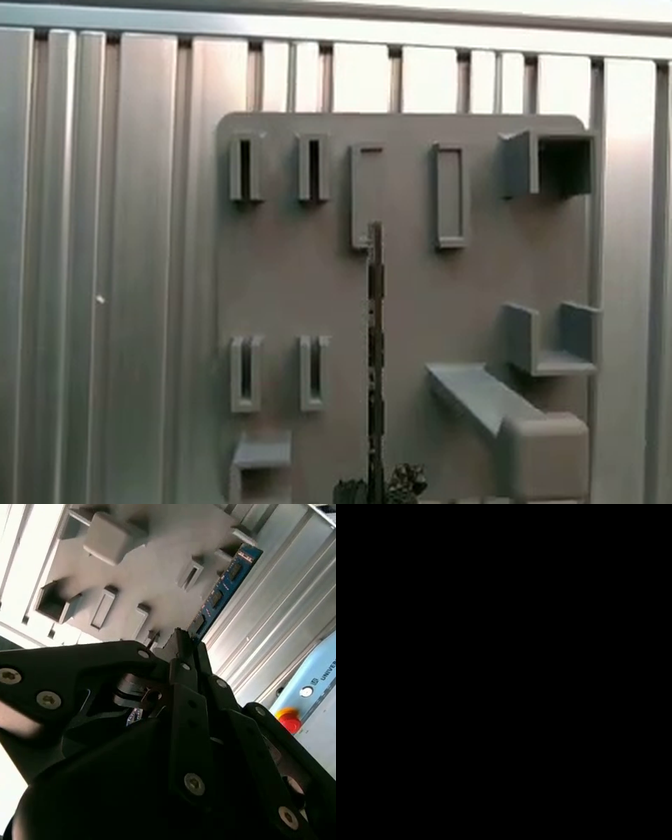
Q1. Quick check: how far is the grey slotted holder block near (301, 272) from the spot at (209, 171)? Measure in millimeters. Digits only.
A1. 75

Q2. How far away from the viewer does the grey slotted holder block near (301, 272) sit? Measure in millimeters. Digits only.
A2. 372

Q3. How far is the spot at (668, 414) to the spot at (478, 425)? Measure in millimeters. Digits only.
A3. 175

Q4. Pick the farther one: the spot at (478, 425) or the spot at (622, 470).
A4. spot at (622, 470)

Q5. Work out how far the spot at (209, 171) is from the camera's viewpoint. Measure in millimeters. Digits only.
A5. 372

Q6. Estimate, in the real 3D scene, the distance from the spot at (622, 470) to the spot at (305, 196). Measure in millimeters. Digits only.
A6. 244

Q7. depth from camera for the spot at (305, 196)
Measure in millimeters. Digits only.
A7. 348

